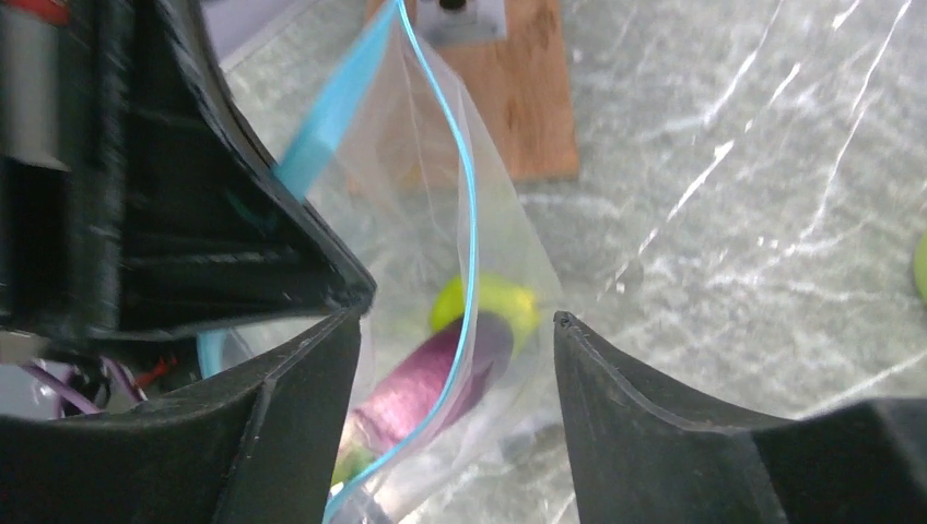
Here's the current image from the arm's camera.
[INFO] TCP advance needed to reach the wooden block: 378 mm
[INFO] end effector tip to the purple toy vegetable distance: 80 mm
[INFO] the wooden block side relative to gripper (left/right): right
